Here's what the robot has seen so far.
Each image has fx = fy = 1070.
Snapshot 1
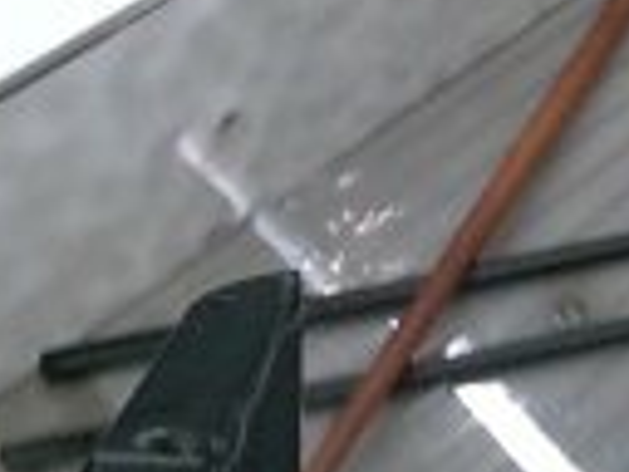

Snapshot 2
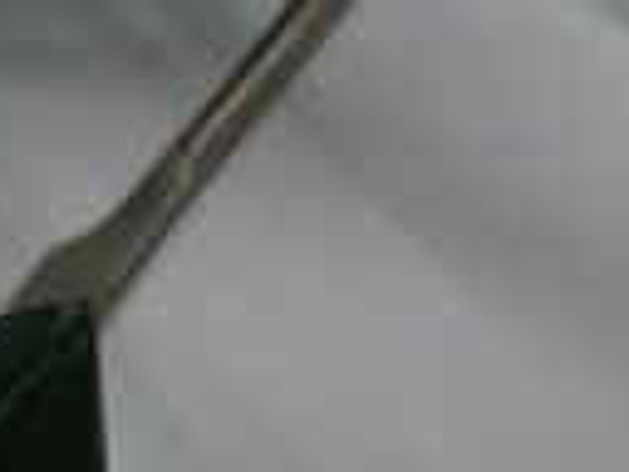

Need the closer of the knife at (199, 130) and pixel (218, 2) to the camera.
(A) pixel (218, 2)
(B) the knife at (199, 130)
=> (B)
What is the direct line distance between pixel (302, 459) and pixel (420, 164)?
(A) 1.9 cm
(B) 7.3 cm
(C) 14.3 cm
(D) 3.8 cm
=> (B)
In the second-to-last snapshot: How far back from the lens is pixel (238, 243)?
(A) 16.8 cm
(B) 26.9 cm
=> (B)
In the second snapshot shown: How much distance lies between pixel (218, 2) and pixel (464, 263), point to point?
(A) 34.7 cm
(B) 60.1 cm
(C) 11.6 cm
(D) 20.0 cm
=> (C)
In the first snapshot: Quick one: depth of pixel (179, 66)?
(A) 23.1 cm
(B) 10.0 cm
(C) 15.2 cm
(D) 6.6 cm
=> (A)
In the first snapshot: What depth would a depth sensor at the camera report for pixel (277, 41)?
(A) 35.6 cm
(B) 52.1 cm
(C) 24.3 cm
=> (C)
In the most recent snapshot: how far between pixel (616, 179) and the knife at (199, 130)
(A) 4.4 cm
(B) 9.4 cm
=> (B)
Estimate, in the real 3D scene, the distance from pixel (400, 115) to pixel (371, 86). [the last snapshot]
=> 1.3 cm.
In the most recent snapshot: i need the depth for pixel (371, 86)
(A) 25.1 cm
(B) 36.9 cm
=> (A)
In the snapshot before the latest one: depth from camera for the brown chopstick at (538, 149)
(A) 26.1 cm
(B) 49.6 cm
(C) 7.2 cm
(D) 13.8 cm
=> (A)
